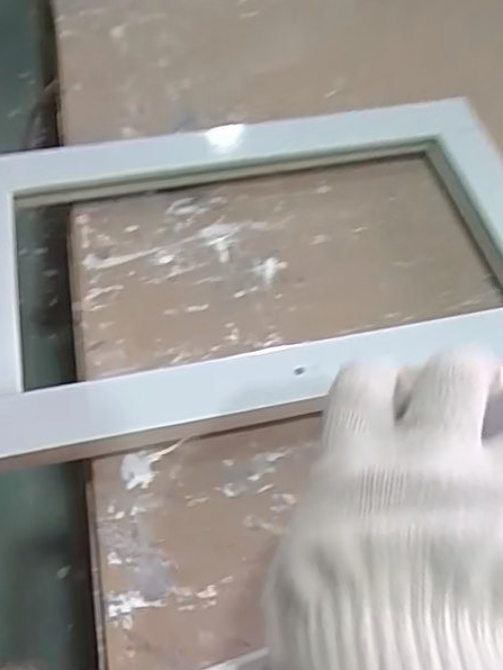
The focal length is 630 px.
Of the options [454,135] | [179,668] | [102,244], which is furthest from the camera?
[454,135]

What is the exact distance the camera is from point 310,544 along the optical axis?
0.17 m

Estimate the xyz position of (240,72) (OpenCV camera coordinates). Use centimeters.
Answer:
(-1.1, -25.4, 61.8)

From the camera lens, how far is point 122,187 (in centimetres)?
50.2

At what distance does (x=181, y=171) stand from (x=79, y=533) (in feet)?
2.72

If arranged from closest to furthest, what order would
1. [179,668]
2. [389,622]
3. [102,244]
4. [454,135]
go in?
[389,622], [179,668], [102,244], [454,135]

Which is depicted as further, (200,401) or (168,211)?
(168,211)

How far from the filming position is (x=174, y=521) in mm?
368

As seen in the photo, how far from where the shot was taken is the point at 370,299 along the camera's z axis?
1.533 feet

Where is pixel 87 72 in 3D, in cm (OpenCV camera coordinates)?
(-15.6, -24.9, 60.4)

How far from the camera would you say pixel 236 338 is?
445mm

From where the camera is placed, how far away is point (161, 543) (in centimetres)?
35.9

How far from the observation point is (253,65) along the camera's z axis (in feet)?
2.05

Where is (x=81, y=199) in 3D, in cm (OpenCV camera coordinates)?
(-13.5, -10.7, 50.2)

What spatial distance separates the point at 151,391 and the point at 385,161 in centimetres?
30.0

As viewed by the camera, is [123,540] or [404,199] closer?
[123,540]

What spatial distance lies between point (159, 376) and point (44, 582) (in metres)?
0.86

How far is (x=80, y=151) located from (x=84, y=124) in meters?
0.13

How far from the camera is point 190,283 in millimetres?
469

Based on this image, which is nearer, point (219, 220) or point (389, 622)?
point (389, 622)

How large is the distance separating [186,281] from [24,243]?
1123 mm

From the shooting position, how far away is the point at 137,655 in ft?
1.08

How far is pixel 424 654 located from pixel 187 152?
1.441 ft
